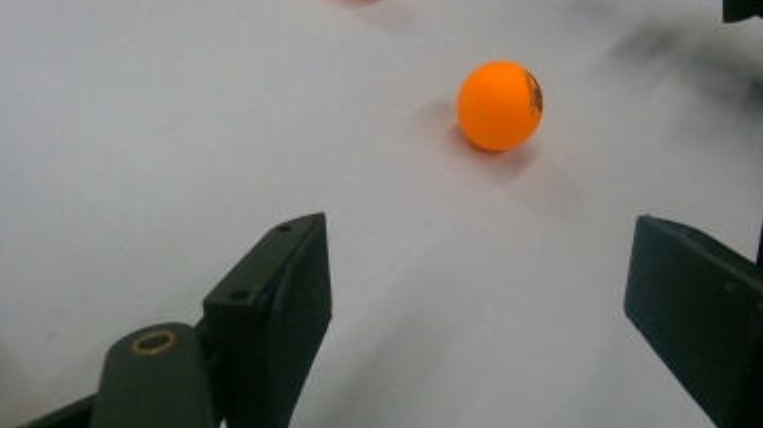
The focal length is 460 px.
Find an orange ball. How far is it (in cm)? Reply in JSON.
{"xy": [499, 96], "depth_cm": 19.9}
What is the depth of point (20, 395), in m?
0.119
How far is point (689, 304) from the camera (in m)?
0.083
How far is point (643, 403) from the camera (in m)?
0.163
